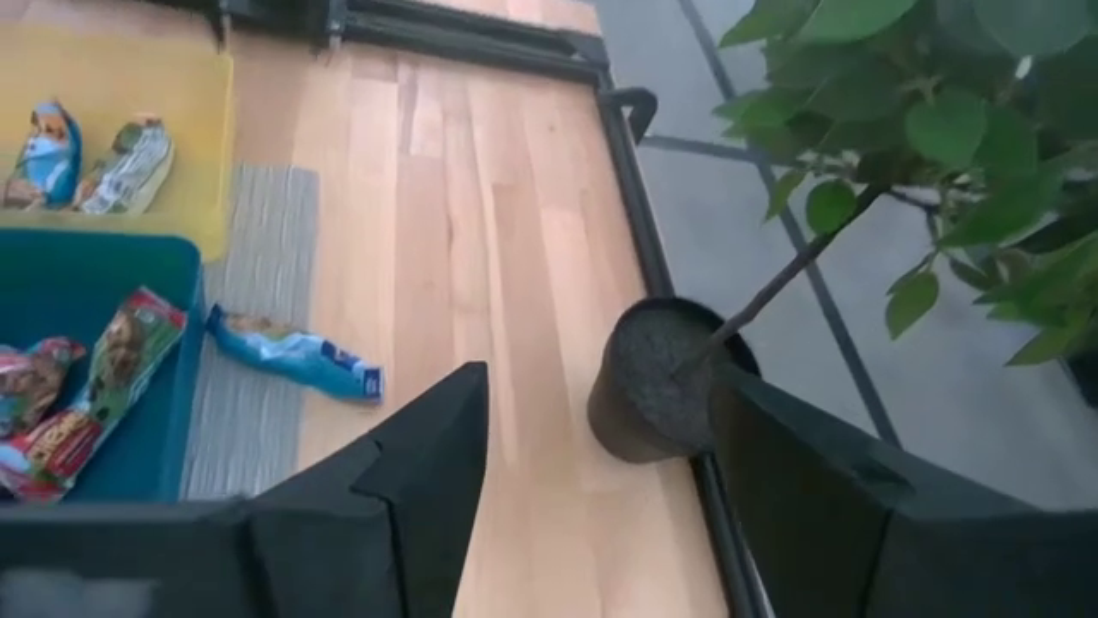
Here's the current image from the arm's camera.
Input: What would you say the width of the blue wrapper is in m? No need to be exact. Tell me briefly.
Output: 0.03m, roughly.
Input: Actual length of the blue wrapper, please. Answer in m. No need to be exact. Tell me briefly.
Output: I'd say 0.13m.
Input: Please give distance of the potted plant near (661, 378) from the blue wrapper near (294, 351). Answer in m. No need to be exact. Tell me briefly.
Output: Approximately 0.26m.
